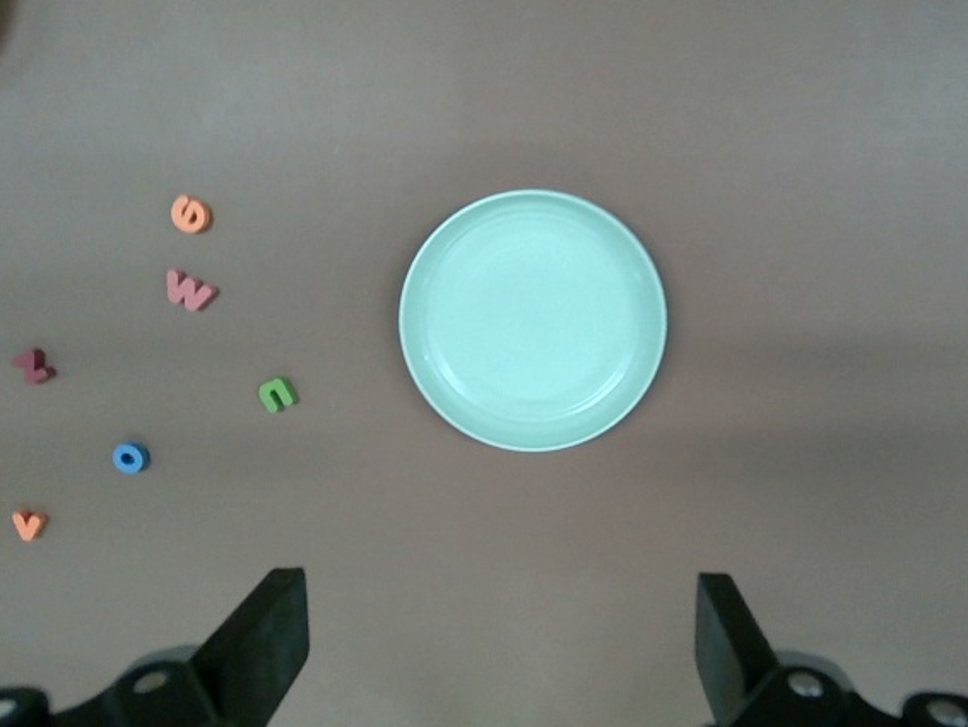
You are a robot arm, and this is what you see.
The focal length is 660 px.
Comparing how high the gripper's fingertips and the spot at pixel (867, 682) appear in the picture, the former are higher.
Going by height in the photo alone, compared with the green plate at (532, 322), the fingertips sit lower.
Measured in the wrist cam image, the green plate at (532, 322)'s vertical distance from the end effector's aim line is 37 mm up.
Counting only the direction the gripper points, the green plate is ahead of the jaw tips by 356 mm.
